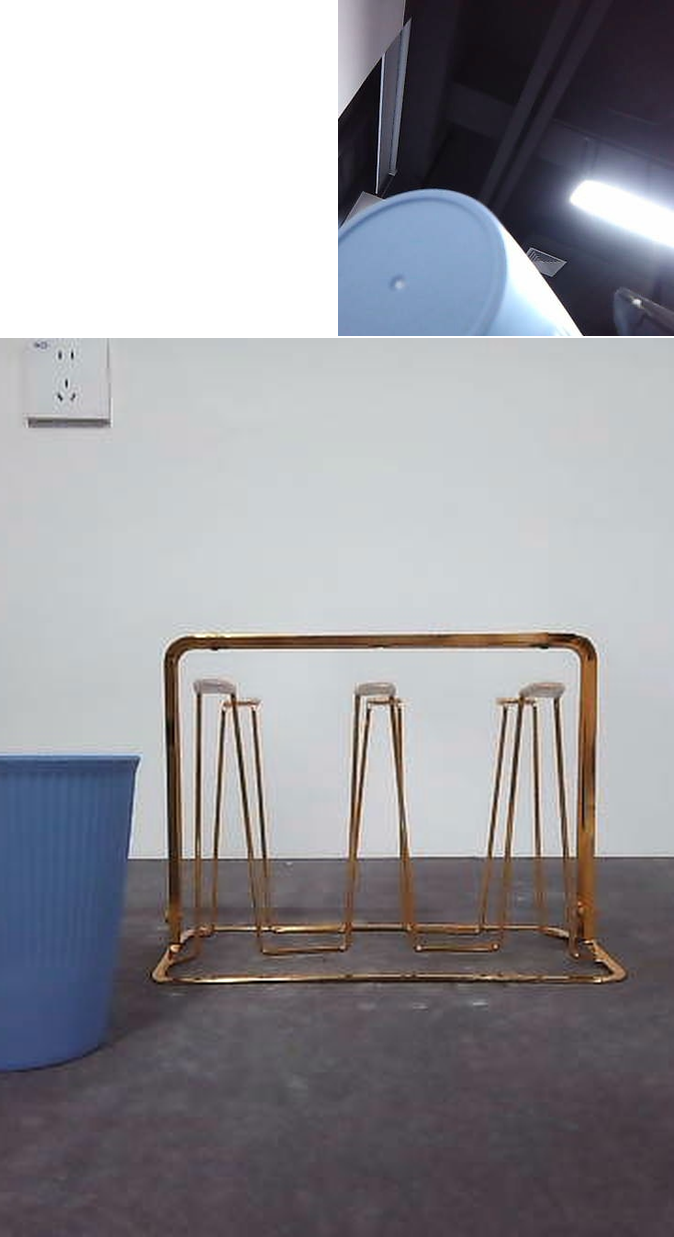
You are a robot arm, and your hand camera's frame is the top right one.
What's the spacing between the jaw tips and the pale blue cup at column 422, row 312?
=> 2.0 inches
